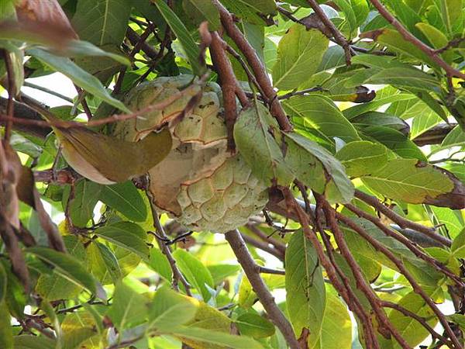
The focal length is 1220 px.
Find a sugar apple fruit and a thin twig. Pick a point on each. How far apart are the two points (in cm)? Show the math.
Sugar apple fruit: at (195, 159), depth ≈ 75.9 cm
Thin twig: at (164, 246), depth ≈ 96.8 cm
Offset in the image plane ≈ 7.3 cm
Depth offset = 96.8 − 75.9 = 20.9 cm
Distance = √(offset in the image plane² + depth offset²) = √(7.3² + 20.9²) = 22.1 cm
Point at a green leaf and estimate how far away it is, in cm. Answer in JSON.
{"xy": [304, 288], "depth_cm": 80.9}
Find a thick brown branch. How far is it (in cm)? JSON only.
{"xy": [225, 84], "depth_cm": 72.7}
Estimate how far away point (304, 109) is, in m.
0.814
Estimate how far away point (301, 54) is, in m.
0.798
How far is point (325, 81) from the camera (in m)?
0.851
